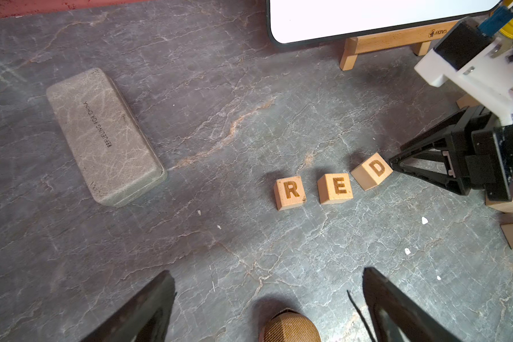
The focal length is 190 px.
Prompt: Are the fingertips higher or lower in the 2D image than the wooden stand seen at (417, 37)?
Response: Lower.

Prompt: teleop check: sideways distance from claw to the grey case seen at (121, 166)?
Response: Left by 15.6 cm.

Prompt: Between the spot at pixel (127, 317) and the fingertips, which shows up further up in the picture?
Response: The fingertips.

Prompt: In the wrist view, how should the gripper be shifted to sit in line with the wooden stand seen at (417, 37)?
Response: Right by 22.8 cm, then up by 12.4 cm.

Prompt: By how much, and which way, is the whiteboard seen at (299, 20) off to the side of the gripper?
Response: Right by 4.0 cm.

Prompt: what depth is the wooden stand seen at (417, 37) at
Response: Approx. 29.2 cm.

